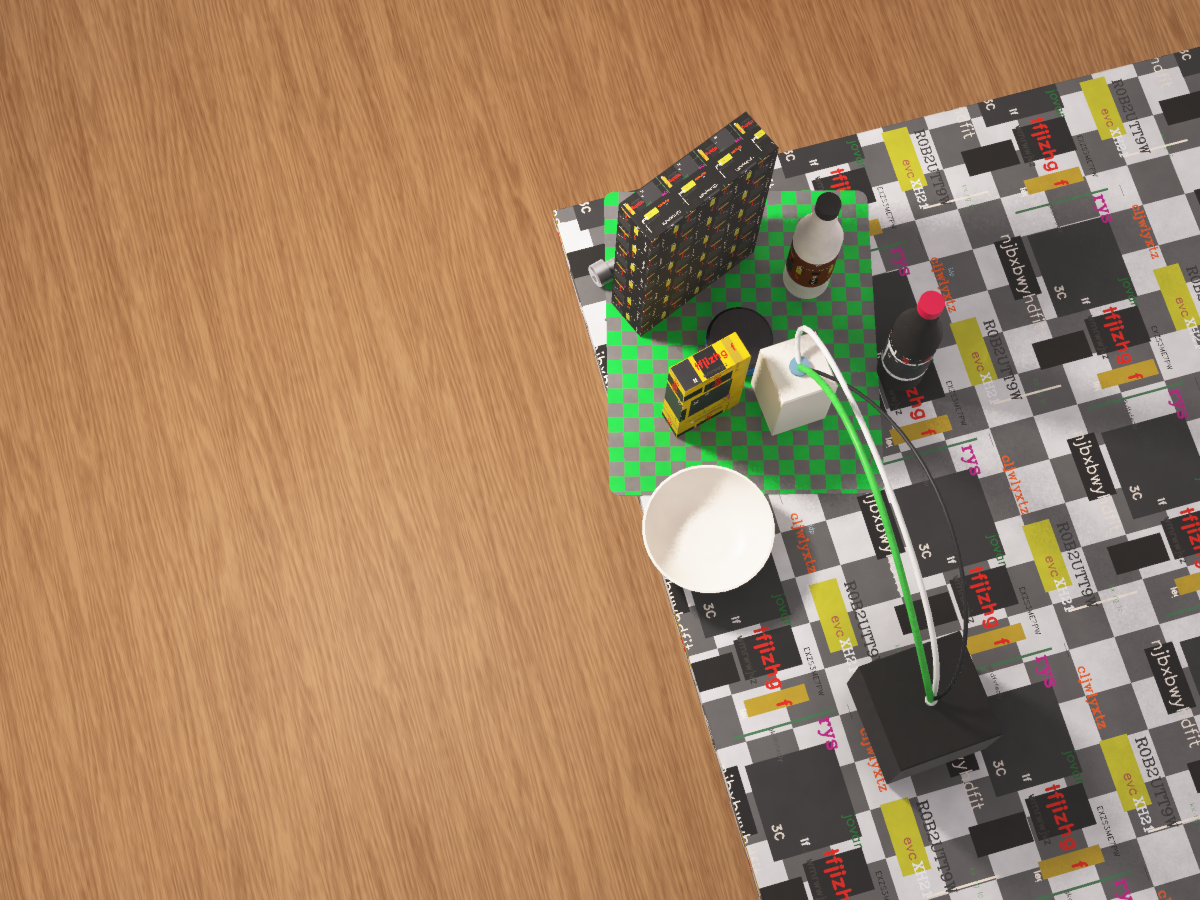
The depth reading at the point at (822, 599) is 8.3 feet.
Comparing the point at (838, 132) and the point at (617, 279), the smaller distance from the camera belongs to the point at (617, 279).
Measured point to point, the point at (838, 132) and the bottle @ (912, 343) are 4.4 feet apart.
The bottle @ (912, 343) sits 8.1 feet from the camera.
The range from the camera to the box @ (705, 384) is 8.0 feet.
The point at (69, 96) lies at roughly 12.2 feet from the camera.
